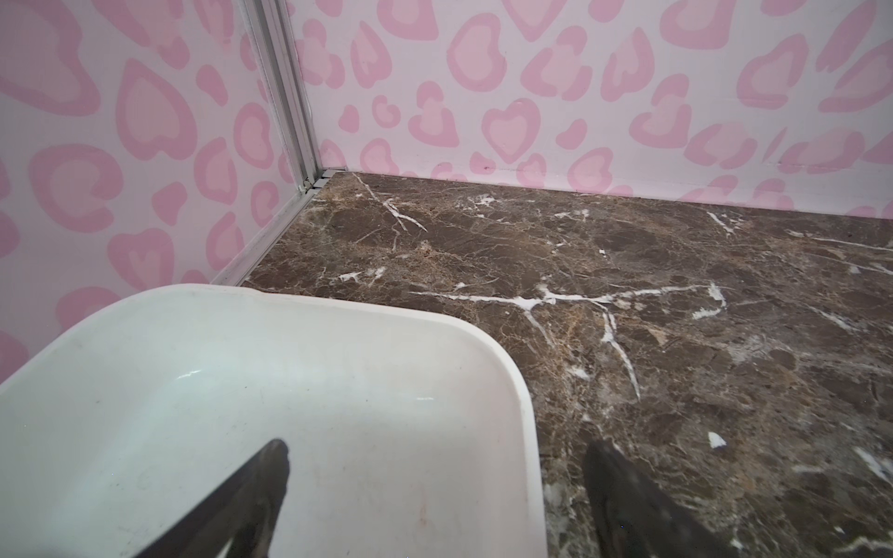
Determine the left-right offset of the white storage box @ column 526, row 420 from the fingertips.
1.5 inches right.
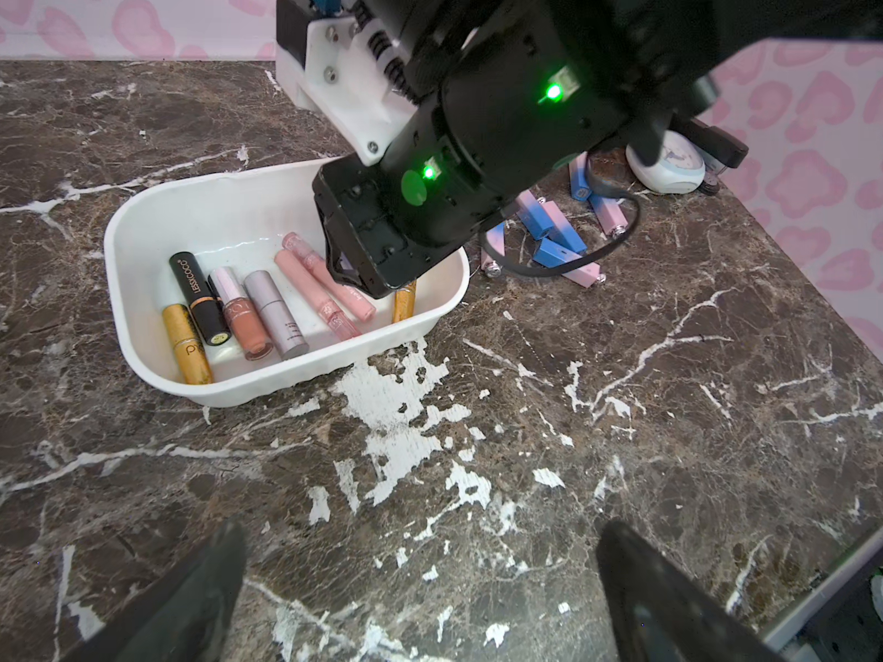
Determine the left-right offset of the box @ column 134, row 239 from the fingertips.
8.3 inches left.
